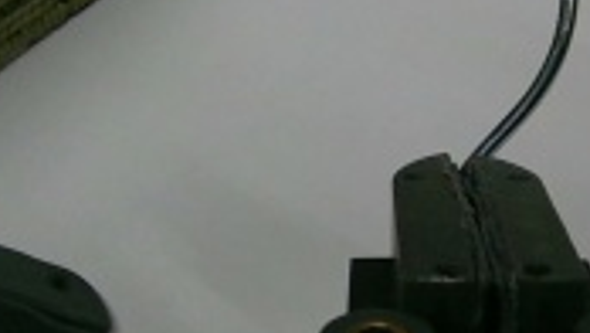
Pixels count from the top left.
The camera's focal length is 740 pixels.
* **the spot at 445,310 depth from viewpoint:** 0.077 m
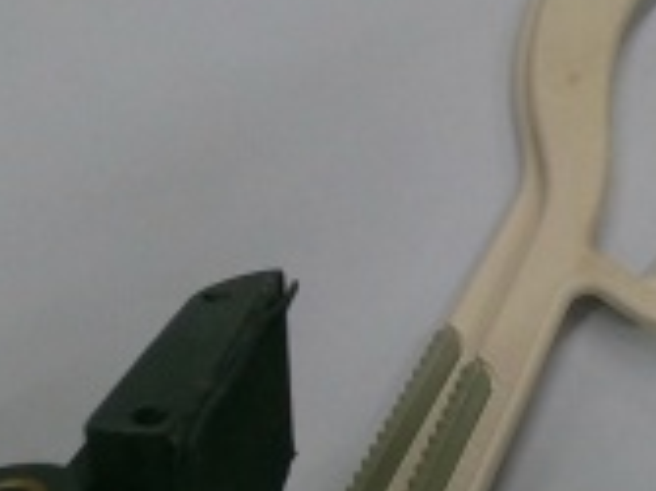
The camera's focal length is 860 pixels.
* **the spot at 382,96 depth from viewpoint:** 0.180 m
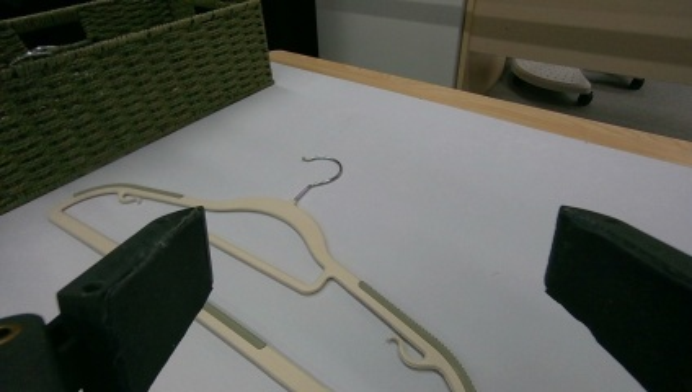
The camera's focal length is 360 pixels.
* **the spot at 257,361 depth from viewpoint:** 0.217 m
